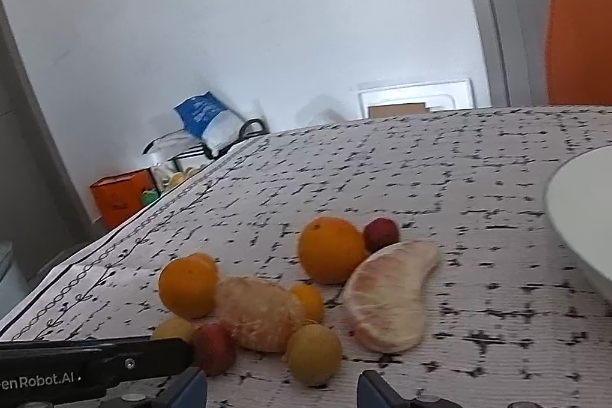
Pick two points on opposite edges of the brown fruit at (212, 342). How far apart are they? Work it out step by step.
Actual span ≈ 2.7 cm
Edge pixels: (210, 323), (217, 375)
Span in the image = √((217 - 210)² + (375 - 323)²) = 52 px
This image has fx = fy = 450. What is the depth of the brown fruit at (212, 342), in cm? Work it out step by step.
Depth = focal length × actual span / span in the image = 450 × 2.7 / 52 = 23.4 cm
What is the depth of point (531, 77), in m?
1.35
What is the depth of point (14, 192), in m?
2.27
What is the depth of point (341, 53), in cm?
164.8
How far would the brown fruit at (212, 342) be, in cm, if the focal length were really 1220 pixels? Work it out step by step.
Depth = focal length × actual span / span in the image = 1220 × 2.7 / 52 = 63.3 cm
